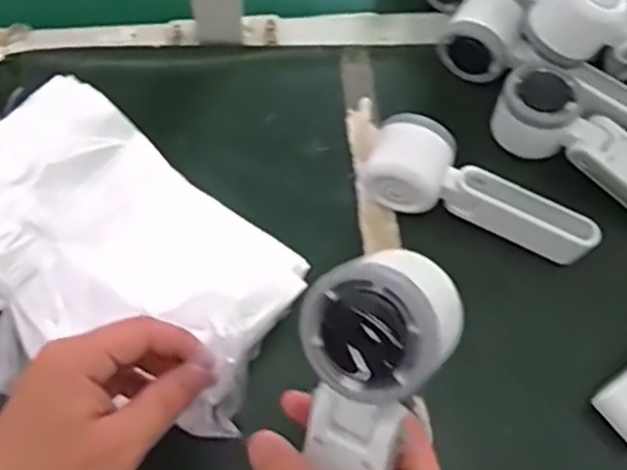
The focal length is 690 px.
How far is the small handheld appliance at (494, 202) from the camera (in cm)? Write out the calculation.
Edges: (380, 129), (583, 257)
Actual size ≈ 17.8 cm
Size in pixels = √((583 − 380)² + (257 − 129)²) = 240 px
Depth = focal length × actual size / size in pixels = 690 × 17.8 / 240 = 51.2 cm
